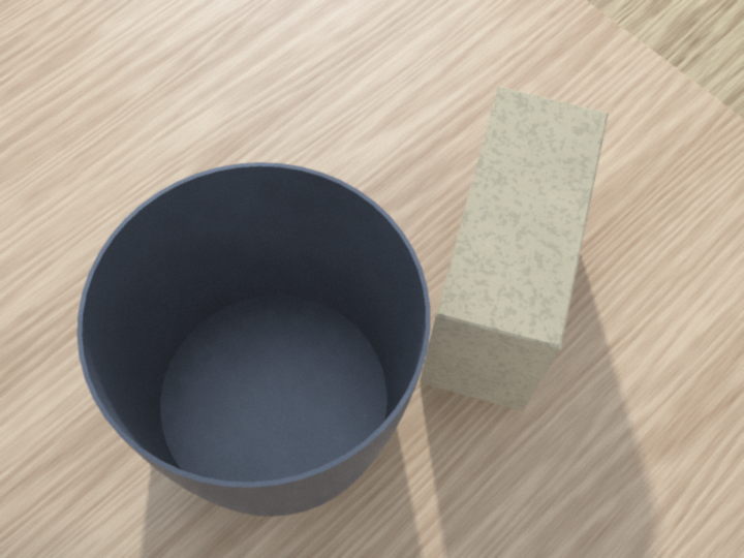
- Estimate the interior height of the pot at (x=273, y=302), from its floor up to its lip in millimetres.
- 90 mm.
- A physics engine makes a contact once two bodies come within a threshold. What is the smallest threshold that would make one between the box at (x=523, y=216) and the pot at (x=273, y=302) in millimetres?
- 5 mm.
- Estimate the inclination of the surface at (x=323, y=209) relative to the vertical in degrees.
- 3°.
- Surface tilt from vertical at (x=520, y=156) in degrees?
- 90°.
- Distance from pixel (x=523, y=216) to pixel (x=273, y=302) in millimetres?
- 119 mm.
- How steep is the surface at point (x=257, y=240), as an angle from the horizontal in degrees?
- 84°.
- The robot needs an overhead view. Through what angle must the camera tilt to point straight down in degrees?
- 25°.
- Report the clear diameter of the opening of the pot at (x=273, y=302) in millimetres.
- 109 mm.
